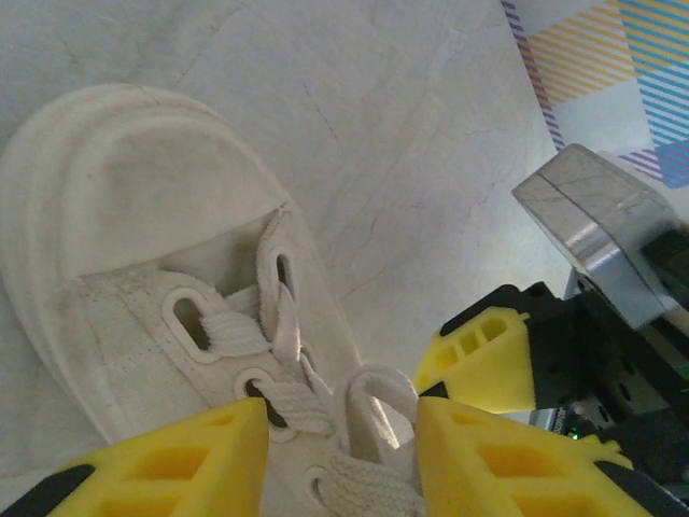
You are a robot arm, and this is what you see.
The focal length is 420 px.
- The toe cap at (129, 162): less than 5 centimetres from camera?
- Nope
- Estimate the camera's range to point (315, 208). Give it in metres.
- Estimated at 0.219 metres.
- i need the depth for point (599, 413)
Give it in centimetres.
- It's about 17.0 centimetres away.
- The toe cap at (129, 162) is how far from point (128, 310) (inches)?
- About 1.5 inches.
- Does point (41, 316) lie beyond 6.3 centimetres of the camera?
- Yep
